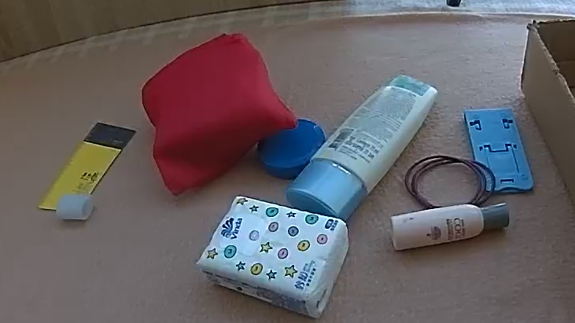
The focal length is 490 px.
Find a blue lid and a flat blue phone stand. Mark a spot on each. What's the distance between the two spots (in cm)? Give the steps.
Blue lid: at (292, 148), depth ≈ 33.6 cm
Flat blue phone stand: at (499, 148), depth ≈ 32.7 cm
Difference across the image ≈ 14.4 cm
Depth difference = 33.6 - 32.7 = 0.9 cm
Distance = sqrt(difference across the image^2 + depth difference^2) = sqrt(14.4^2 + 0.9^2) = 14.4 cm
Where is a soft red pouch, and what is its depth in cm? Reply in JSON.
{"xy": [213, 110], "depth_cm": 32.3}
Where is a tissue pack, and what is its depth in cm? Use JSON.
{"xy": [274, 253], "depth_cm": 26.6}
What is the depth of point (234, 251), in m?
0.269
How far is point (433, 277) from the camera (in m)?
0.279
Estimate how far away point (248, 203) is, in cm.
29.1
